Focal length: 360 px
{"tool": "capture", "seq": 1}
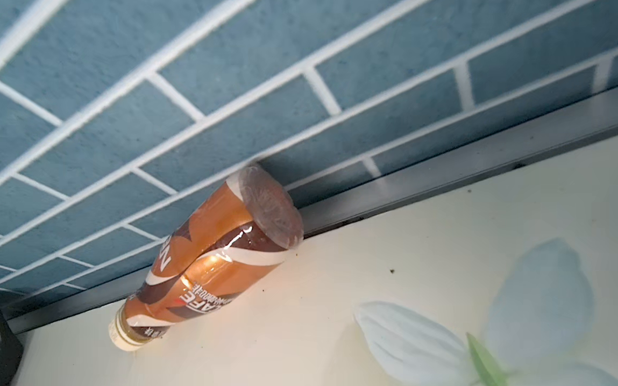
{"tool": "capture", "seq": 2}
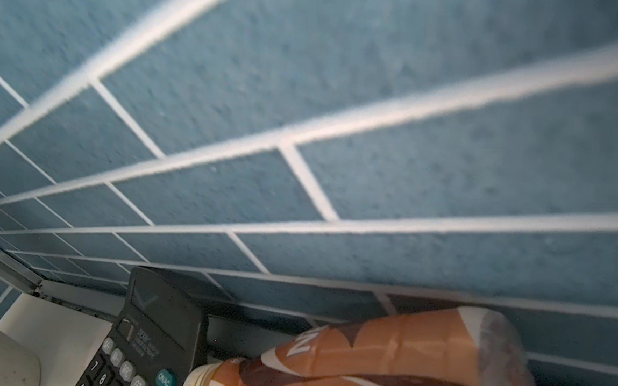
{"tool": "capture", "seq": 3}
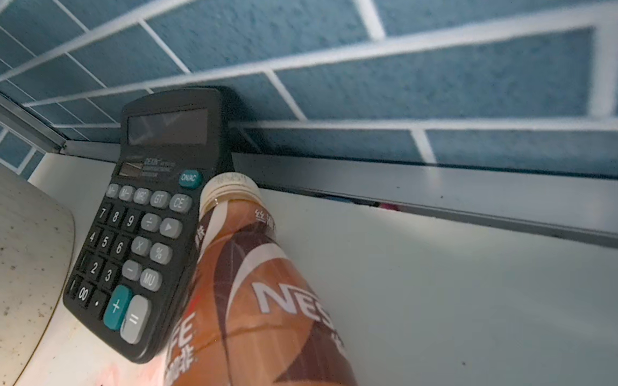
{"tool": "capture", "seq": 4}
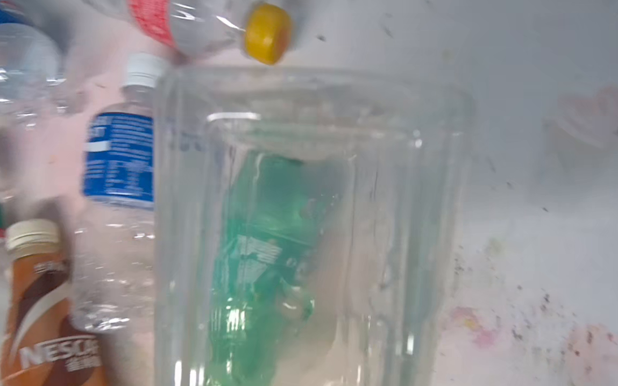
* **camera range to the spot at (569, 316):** 213 millimetres
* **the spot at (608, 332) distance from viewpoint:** 209 millimetres
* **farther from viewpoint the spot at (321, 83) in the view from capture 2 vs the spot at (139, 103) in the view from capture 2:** the spot at (139, 103) in the view from capture 2
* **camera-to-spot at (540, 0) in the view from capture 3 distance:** 108 millimetres
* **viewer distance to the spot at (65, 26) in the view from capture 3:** 234 millimetres
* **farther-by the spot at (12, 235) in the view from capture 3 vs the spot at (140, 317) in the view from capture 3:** 67 millimetres
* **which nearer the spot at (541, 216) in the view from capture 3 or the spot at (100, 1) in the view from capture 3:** the spot at (541, 216) in the view from capture 3
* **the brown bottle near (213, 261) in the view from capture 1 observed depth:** 203 millimetres
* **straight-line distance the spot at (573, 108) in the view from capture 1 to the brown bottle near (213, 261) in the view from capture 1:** 214 millimetres
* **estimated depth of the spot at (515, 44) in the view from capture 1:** 187 millimetres
